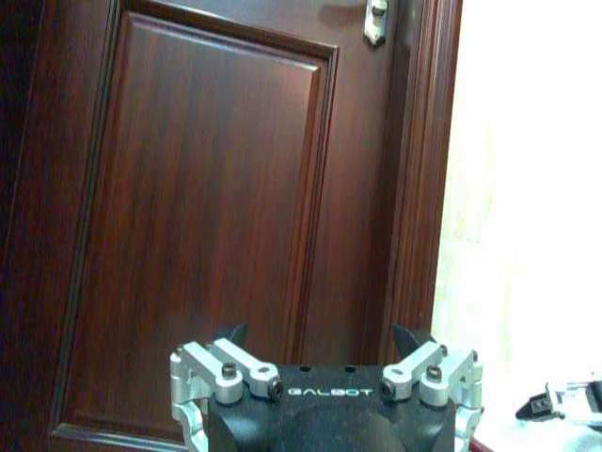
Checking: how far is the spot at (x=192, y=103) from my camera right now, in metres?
0.584 m.
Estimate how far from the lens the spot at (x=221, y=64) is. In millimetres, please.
About 593 mm from the camera.
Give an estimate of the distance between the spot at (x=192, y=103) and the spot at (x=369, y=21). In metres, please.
Just about 0.371 m.
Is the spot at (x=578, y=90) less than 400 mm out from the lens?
No
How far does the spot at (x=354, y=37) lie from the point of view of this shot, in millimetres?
618 mm, roughly.
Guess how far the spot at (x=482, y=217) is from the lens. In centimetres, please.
Roughly 52.2 cm from the viewpoint.
